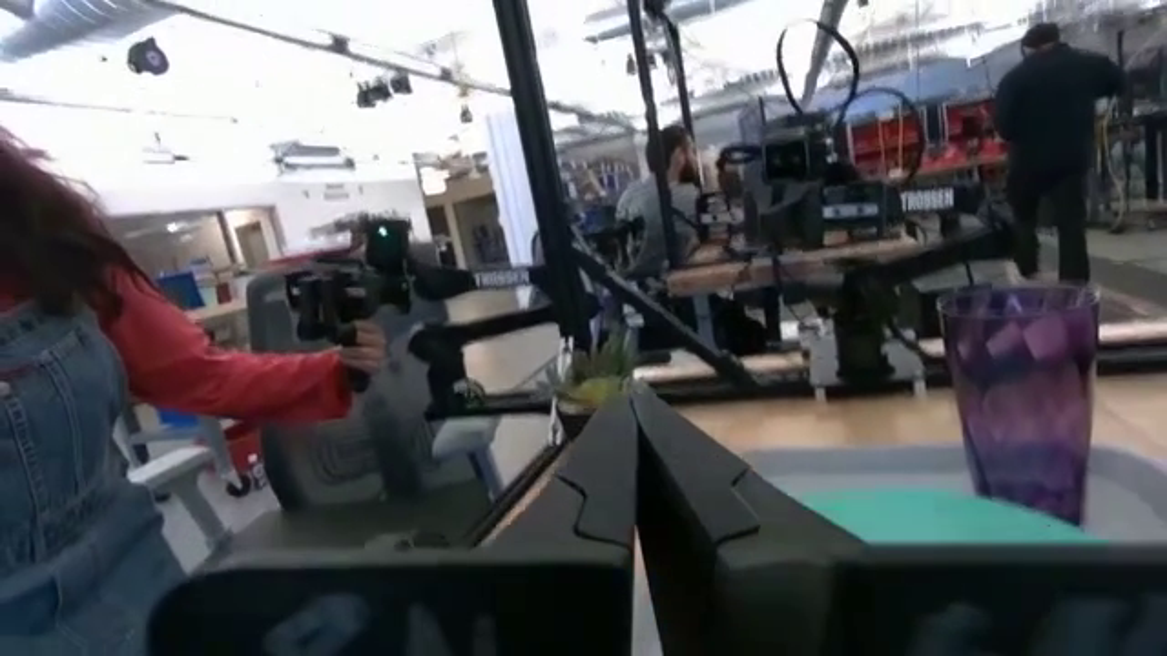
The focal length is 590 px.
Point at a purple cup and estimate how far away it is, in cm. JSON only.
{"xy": [1018, 328], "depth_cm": 36.6}
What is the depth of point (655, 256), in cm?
252.7
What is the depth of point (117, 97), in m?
4.262
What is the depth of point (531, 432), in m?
0.865
